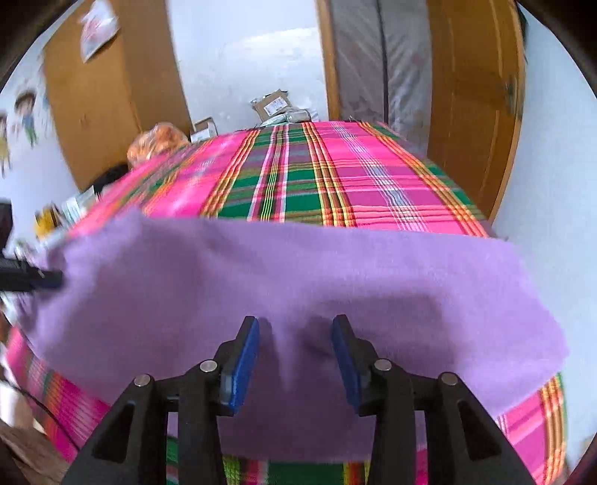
distance camera to the spot at pixel (454,404): 4.9cm
depth at the spot at pixel (342,364): 8.9cm
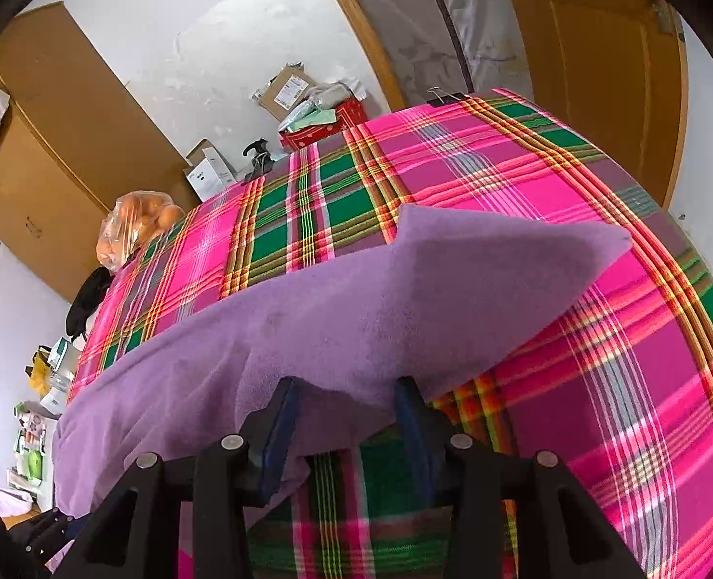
distance camera to the spot at pixel (200,368): 17.4cm
depth at the spot at pixel (156,292): 30.6cm
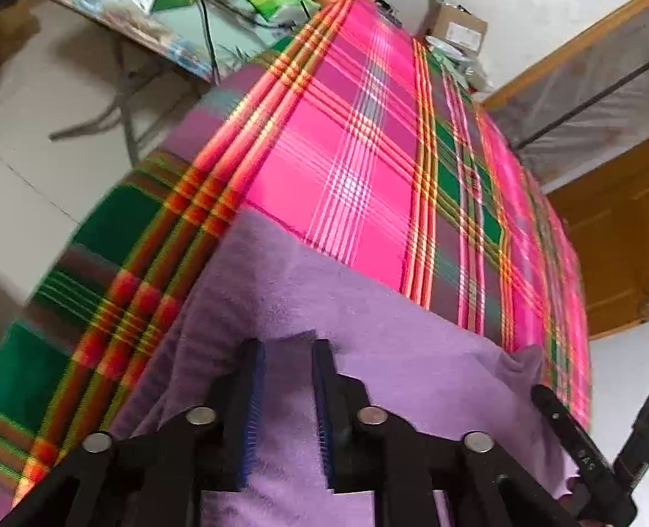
distance camera to the spot at pixel (297,409): 12.9cm
depth at the spot at pixel (28,407): 8.2cm
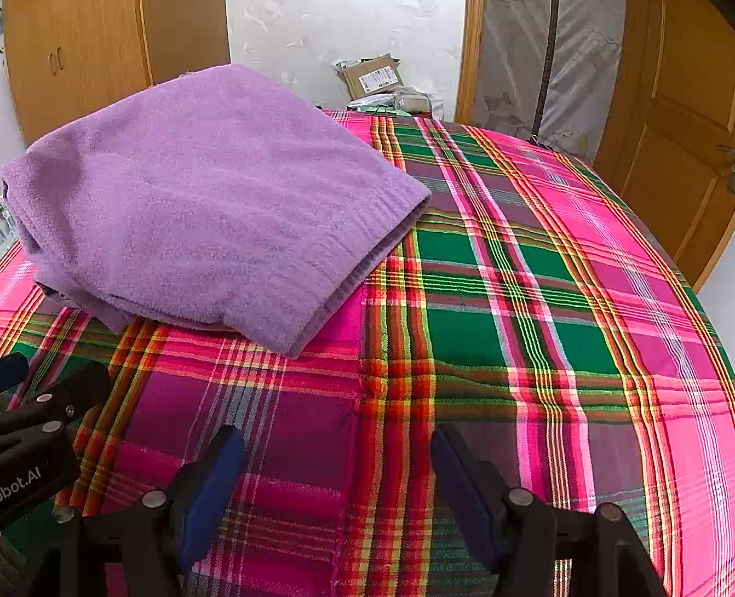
distance camera to the spot at pixel (263,171): 18.7cm
depth at the spot at pixel (344,326): 15.9cm
